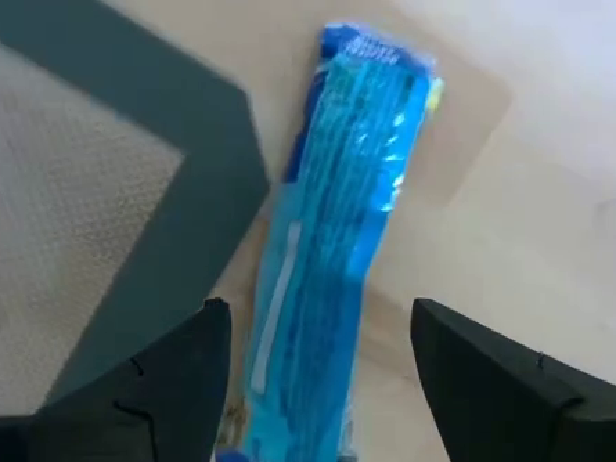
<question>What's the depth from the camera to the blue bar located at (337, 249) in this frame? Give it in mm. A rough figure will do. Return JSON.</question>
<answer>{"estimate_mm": 108}</answer>
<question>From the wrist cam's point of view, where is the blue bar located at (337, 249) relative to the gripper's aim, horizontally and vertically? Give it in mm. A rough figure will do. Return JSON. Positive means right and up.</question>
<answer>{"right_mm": 1, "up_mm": 17}</answer>
